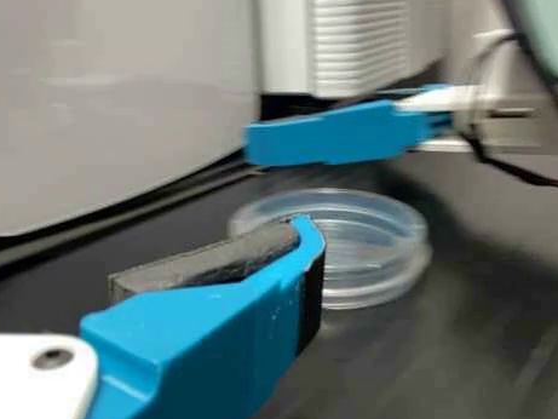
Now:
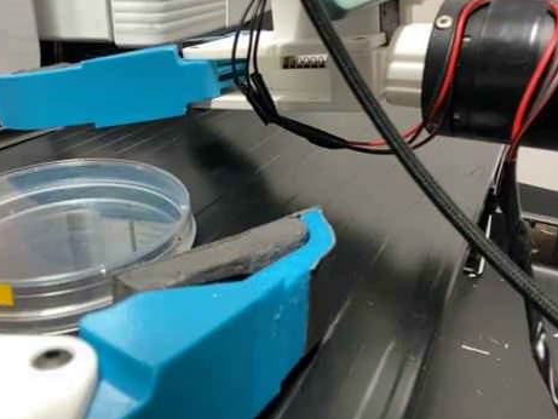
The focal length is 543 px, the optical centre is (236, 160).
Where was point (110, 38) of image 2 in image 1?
[308, 91]
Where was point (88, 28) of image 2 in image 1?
[292, 84]
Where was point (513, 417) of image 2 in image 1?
out of view
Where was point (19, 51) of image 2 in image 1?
[242, 103]
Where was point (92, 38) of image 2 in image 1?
[295, 92]
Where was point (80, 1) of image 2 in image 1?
[287, 63]
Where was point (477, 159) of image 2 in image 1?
out of view
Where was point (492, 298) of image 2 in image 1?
out of view
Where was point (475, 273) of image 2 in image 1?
out of view
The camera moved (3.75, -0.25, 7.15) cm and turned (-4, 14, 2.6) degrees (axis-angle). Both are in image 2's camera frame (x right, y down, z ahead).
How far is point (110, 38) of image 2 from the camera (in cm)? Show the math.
Match in image 1: (308, 91)
Lens distortion: small
Without the rotation = (308, 91) rotated by (4, -14, -2.6) degrees = (171, 52)
Shift in x = 171 - 110 = 61 px
Pixels from centre = 171 - 236 = -65 px
Depth = (focal length × move right - pixels from centre × move ahead) / shift = (543 × 3.75 - (-65) × 7.15) / 61 = (2036.25 - (-464.75)) / 61 = 2501 / 61 = 41.0 cm
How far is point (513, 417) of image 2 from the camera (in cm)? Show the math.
Match in image 1: out of view, so can't triangulate
Estimated depth ≈ 32.5 cm
